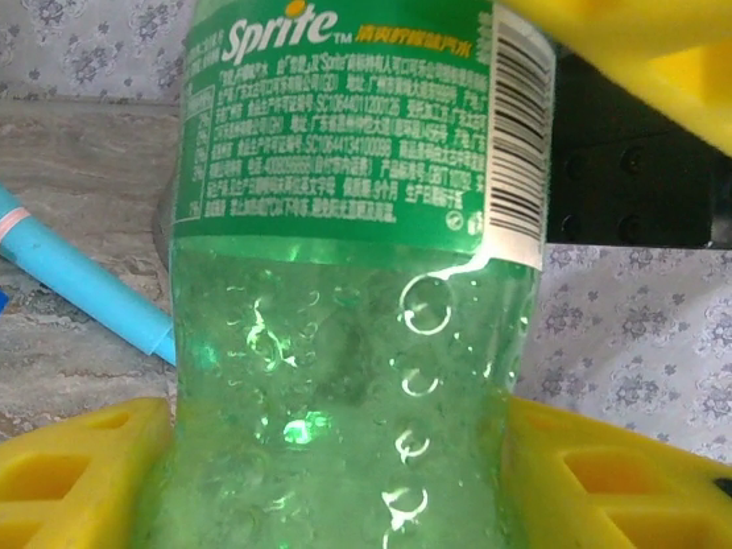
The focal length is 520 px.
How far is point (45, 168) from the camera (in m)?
0.472
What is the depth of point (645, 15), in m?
0.046
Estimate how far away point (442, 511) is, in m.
0.060
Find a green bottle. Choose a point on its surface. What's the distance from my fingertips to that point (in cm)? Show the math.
Where the fingertips would meet: at (323, 427), depth ≈ 9.3 cm
Green bottle: at (350, 312), depth ≈ 5.9 cm
Forward = object depth - fingertip depth = 5.9 - 9.3 = -3.4 cm
Right of the fingertips ≈ 0.3 cm
Down from the fingertips ≈ -2.6 cm
Distance = √(forward² + right² + down²) = √((-3.4)² + 0.3² + (-2.6)²) = 4.3 cm
